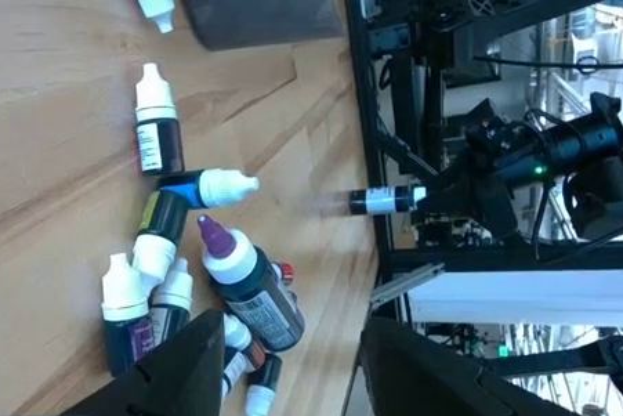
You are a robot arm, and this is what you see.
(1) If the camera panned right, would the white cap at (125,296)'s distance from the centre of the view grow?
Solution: yes
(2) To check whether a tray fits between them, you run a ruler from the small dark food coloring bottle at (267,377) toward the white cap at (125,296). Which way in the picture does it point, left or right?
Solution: left
